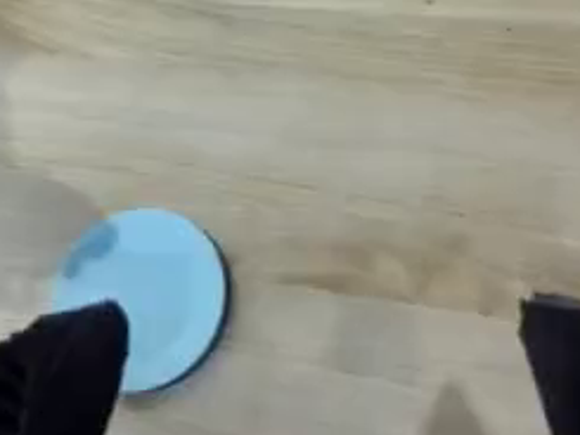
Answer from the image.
Depth estimate for point column 282, row 91, please. 55.6 centimetres
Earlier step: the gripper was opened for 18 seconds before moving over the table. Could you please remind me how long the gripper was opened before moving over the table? 18 seconds
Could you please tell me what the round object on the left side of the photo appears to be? It appears to be a light blue plate or a similar flat disc.
Is it more than 70 centimetres from the camera to point column 458, row 39? Reply YES or NO. NO
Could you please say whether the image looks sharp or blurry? The image looks rather blurry, with little fine detail.
Distance of point column 74, row 303 from the lens? 54.3 centimetres
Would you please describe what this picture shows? A light blue, plate-like disc lies on a pale wooden surface, with dark gripper fingers visible at the lower left and right edges.
Given 32 centimetres, is the light blue plate @ column 152, row 296 nearer the camera than that? Reply YES or NO. NO
